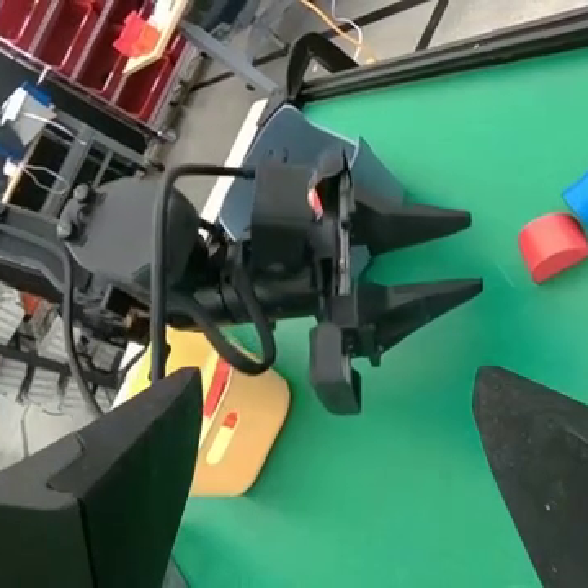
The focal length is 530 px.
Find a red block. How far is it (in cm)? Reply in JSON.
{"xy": [552, 239], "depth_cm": 31.7}
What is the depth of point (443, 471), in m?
0.339
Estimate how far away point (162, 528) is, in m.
0.081
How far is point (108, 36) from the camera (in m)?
3.588
